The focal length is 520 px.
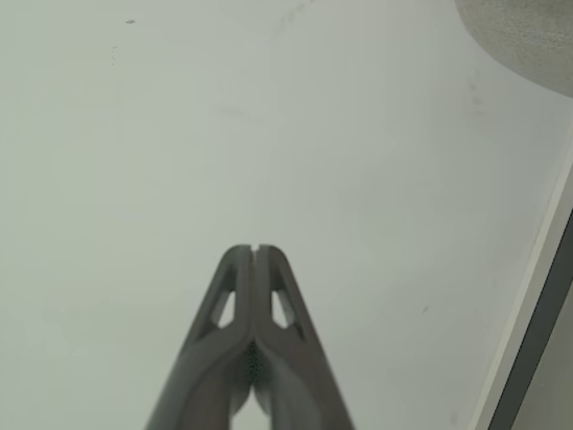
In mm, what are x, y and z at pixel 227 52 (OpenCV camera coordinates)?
(-66, -174, 542)

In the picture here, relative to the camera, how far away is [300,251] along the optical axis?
0.640m

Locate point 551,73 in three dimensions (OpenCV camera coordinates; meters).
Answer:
(0.165, -0.089, 0.325)

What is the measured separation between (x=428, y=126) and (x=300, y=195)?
0.169m

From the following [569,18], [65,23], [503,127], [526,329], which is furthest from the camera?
[526,329]

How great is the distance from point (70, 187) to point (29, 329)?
21.7cm

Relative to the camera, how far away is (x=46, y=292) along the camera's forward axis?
2.071 ft

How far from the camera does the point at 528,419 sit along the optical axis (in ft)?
2.555

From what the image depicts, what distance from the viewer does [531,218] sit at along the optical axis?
2.160 ft

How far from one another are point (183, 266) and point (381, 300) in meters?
0.268

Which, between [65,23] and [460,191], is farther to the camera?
[460,191]

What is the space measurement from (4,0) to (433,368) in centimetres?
70.9

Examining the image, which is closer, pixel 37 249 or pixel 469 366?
pixel 37 249

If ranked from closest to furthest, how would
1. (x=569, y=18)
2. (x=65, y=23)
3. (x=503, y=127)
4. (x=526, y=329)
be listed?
(x=569, y=18) < (x=65, y=23) < (x=503, y=127) < (x=526, y=329)

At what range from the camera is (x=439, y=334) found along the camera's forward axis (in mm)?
715

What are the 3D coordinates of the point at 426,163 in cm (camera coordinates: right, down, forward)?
(16.4, -6.2, 61.4)

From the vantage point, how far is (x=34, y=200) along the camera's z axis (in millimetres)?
582

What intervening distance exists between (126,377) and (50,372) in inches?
4.14

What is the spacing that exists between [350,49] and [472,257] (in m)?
0.315

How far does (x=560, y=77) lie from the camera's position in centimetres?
31.7

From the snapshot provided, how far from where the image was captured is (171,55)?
21.13 inches

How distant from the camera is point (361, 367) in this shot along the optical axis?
72.5cm

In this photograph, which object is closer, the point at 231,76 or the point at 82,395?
the point at 231,76
